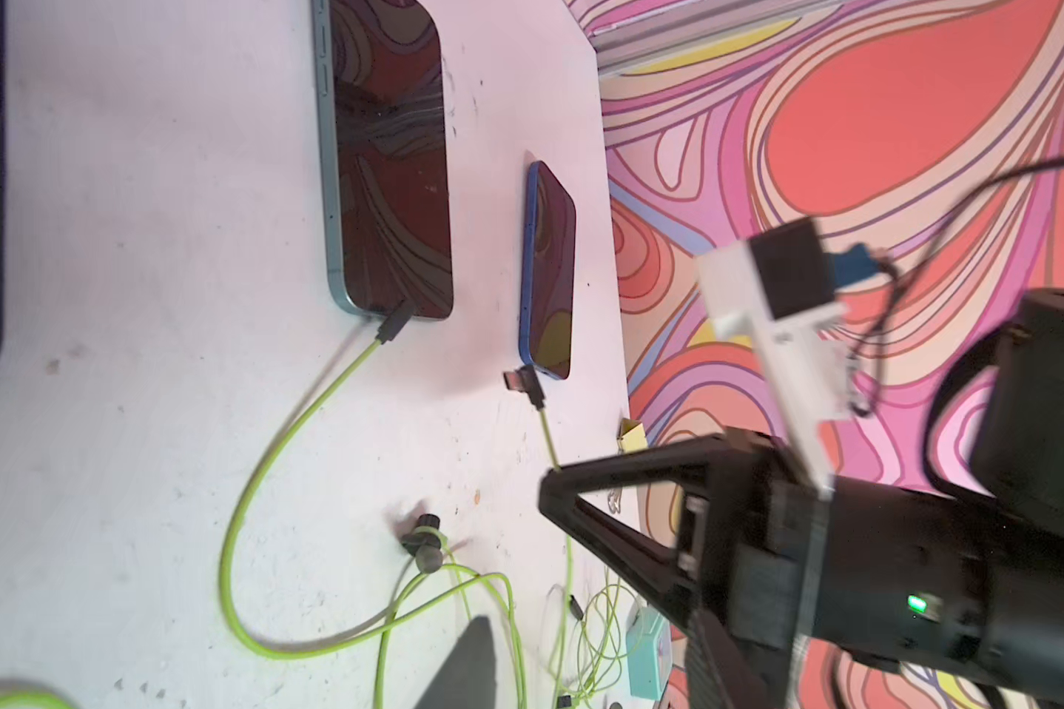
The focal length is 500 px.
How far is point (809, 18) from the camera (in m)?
0.536
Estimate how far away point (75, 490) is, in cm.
12.0
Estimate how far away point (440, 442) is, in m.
0.251
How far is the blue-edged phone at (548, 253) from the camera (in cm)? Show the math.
Real size: about 15.0 cm
Opposite edges: (543, 373), (552, 171)
Size in the image = sqrt((552 - 543)^2 + (373 - 171)^2) = 202 px
Distance from the camera = focal length * real size / size in the image = 500 * 15.0 / 202 = 37.1 cm
